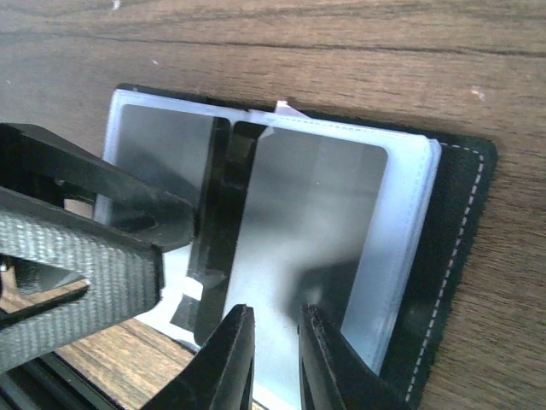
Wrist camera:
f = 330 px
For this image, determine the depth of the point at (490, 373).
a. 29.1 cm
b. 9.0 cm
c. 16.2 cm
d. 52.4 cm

b

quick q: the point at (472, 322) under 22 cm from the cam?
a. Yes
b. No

a

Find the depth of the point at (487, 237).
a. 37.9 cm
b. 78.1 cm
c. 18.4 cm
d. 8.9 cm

d

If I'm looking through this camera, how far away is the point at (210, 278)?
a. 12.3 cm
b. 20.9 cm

a

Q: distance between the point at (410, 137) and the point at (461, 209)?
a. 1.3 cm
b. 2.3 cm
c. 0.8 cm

b

